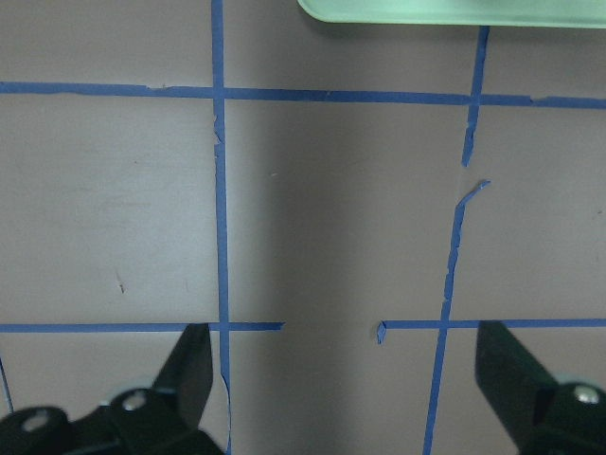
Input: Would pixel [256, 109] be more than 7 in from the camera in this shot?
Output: yes
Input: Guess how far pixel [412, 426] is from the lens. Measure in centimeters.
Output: Around 52.5 cm.
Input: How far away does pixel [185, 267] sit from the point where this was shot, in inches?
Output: 17.5 in.
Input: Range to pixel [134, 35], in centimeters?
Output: The depth is 38.0 cm.
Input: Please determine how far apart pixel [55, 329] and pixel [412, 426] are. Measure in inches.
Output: About 16.2 in.
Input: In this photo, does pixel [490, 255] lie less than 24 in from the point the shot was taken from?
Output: yes
